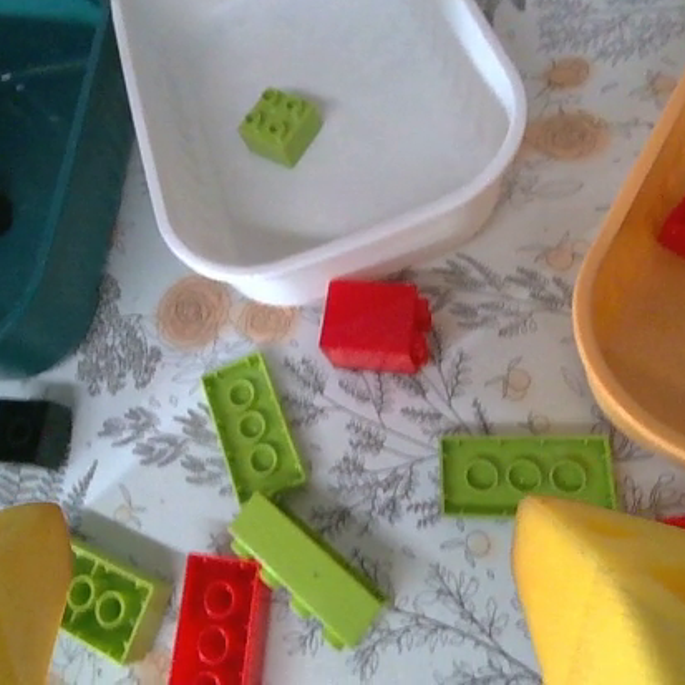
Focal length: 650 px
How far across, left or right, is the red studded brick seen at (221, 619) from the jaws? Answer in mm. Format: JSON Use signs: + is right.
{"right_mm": -25}
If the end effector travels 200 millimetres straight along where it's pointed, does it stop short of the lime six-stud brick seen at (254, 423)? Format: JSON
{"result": false}
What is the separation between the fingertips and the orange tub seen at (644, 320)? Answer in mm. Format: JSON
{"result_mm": 231}
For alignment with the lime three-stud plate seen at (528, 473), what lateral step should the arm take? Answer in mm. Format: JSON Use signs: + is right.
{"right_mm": 95}
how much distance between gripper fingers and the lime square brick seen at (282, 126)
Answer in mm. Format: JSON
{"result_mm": 269}
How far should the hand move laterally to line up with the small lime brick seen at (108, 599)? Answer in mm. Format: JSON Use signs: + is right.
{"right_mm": -73}
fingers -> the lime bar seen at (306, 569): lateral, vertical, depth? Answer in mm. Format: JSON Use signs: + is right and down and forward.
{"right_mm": 8, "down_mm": 126, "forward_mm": 104}
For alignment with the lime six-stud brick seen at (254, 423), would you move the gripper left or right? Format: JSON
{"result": "left"}
